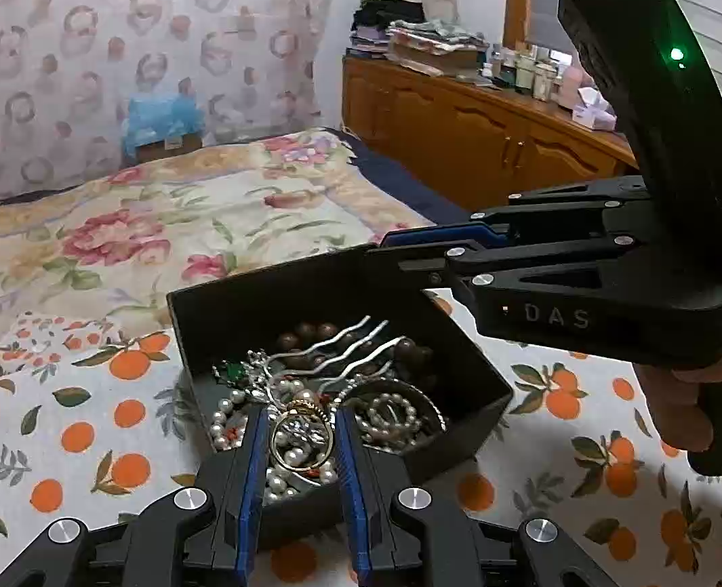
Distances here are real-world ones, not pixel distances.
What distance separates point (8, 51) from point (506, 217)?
1981 mm

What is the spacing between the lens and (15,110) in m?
1.200

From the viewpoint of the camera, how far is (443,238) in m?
0.181

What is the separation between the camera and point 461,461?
201mm

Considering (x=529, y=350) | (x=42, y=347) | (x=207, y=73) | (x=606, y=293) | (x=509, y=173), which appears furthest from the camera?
(x=207, y=73)

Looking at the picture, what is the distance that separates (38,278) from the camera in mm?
710

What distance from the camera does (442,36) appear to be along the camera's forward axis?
1.438 metres

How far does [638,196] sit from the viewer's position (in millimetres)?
141

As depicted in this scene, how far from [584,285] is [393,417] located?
127 millimetres

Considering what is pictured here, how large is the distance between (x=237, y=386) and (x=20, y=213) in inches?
46.17

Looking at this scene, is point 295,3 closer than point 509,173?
No

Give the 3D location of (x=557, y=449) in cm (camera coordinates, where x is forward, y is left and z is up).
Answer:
(21.6, -11.9, -8.9)

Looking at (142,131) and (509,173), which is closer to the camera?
(509,173)

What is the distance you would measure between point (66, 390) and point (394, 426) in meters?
0.195

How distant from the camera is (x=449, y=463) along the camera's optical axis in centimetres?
19.2

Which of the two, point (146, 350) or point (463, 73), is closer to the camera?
point (146, 350)

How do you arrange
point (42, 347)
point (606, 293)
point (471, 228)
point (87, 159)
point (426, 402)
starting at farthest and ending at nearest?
point (87, 159) > point (42, 347) > point (426, 402) > point (471, 228) > point (606, 293)

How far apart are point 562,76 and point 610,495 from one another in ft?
5.495

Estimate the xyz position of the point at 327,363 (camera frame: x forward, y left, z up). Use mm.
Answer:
(227, 18, -39)

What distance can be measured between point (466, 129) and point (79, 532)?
1.698 meters

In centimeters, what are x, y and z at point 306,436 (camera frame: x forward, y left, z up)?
(19.0, 2.5, -6.8)

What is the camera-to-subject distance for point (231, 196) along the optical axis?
1.036 meters

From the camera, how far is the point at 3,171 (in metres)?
1.290
